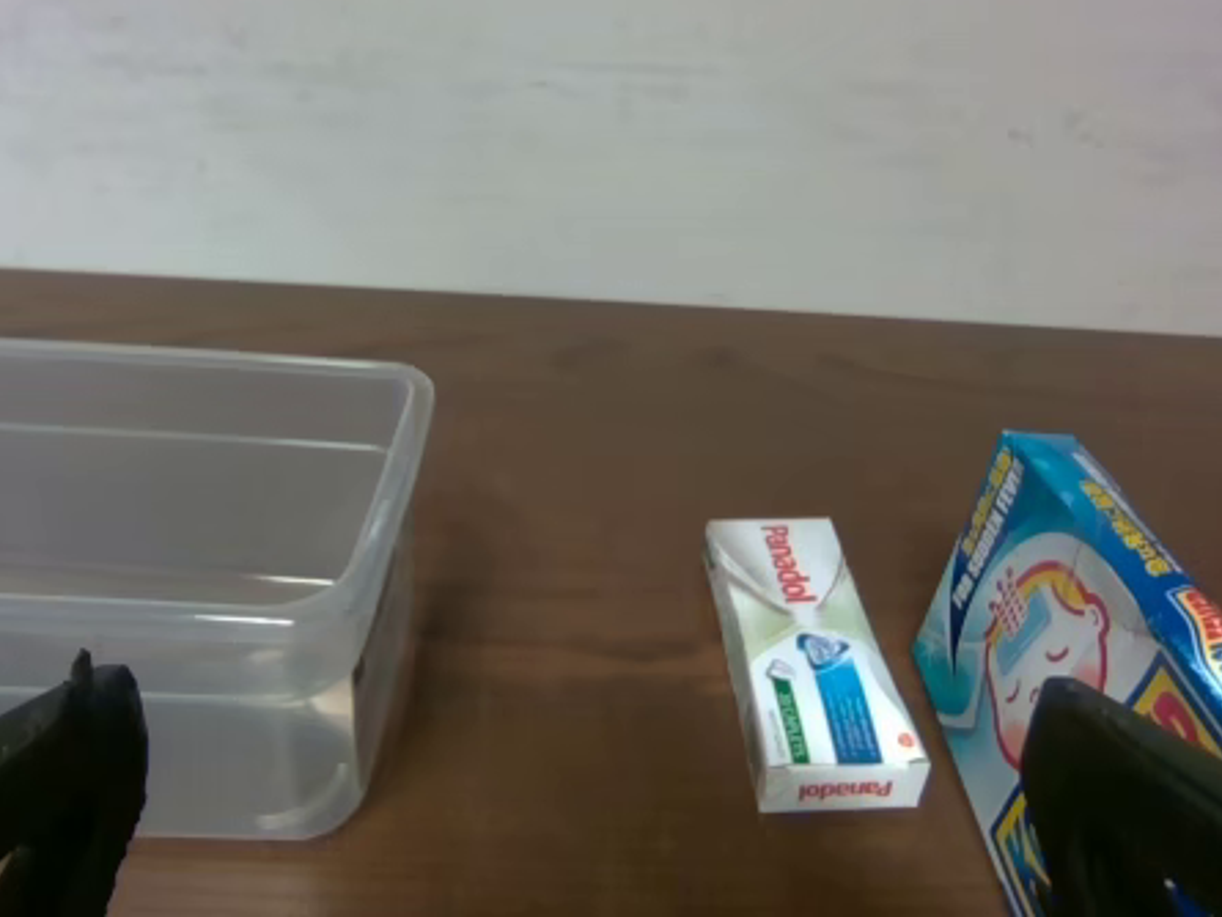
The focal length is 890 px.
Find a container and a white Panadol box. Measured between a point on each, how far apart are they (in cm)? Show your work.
Container: at (1, 503), depth ≈ 33.9 cm
White Panadol box: at (838, 753), depth ≈ 27.1 cm
Difference in the image plane ≈ 30.9 cm
Depth difference = 33.9 - 27.1 = 6.8 cm
Distance = sqrt(difference in the image plane^2 + depth difference^2) = sqrt(30.9^2 + 6.8^2) = 31.6 cm
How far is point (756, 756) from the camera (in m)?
0.284
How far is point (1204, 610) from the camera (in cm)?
21.8
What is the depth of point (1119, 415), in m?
0.515
